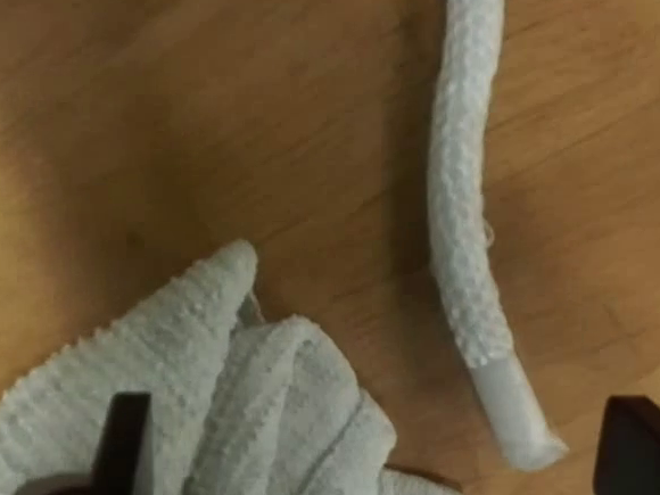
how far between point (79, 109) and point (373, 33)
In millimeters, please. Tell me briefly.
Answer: Straight-line distance, point (79, 109) to point (373, 33): 81 millimetres.
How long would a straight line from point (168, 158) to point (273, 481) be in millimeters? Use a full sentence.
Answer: The vector from point (168, 158) to point (273, 481) has a length of 90 millimetres.
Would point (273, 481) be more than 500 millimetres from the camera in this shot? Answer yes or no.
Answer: no
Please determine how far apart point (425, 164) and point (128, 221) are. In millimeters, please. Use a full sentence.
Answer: A straight line from point (425, 164) to point (128, 221) would be 82 millimetres long.
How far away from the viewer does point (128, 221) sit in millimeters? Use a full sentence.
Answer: In camera coordinates, point (128, 221) has a depth of 223 millimetres.
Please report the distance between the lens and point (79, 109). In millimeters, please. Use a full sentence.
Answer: The distance between the lens and point (79, 109) is 220 millimetres.
